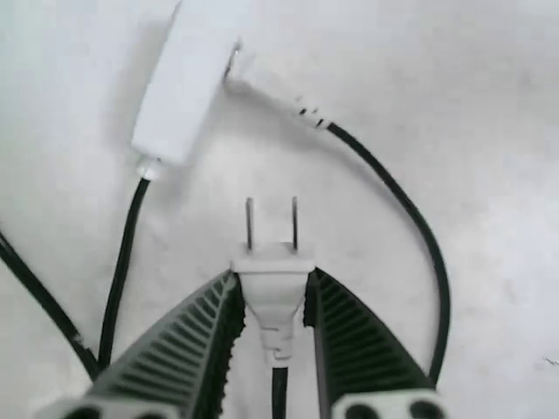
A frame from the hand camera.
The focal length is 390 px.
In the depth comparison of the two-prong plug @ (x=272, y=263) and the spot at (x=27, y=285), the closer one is the two-prong plug @ (x=272, y=263).
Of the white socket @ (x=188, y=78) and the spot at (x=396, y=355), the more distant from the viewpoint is the white socket @ (x=188, y=78).
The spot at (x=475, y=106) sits fifteen centimetres from the camera.
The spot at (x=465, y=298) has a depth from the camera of seventeen centimetres.
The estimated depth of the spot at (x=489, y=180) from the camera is sixteen centimetres.
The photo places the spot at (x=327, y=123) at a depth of fourteen centimetres.
